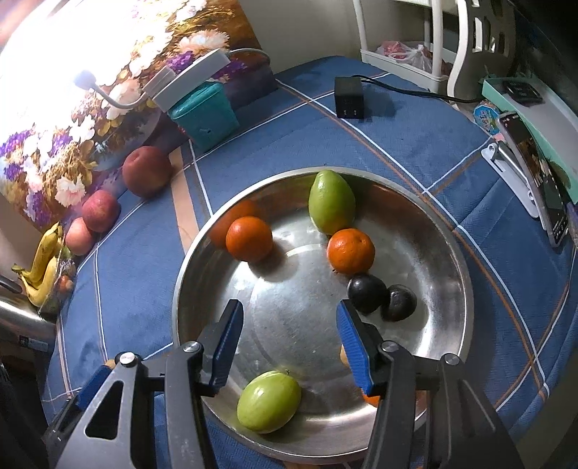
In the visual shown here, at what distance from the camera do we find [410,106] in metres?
0.237

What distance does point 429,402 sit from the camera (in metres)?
0.054

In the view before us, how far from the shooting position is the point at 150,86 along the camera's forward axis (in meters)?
0.189

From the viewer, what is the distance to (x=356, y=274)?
155 mm

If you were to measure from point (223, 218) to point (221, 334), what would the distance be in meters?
0.129

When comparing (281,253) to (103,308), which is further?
(103,308)

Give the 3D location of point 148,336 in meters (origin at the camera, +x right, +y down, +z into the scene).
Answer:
(-0.155, 0.098, 0.196)

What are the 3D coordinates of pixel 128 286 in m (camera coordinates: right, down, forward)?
(-0.208, 0.050, 0.231)

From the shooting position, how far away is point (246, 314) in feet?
0.601

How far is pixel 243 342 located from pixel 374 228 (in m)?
0.148

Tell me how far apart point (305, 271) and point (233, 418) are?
0.135 m

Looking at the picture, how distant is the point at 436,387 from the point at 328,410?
0.366 ft

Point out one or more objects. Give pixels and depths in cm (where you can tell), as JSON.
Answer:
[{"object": "steel bowl", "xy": [444, 253], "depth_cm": 13.4}, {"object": "black adapter", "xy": [349, 98], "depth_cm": 22.0}, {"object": "teal box", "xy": [206, 112], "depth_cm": 24.2}, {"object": "stand", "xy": [518, 191]}]

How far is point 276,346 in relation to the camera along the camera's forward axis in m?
0.166

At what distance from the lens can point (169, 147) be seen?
32.1 cm

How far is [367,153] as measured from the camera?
0.218 metres

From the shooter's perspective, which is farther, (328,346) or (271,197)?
(271,197)

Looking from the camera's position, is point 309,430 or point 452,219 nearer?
point 309,430
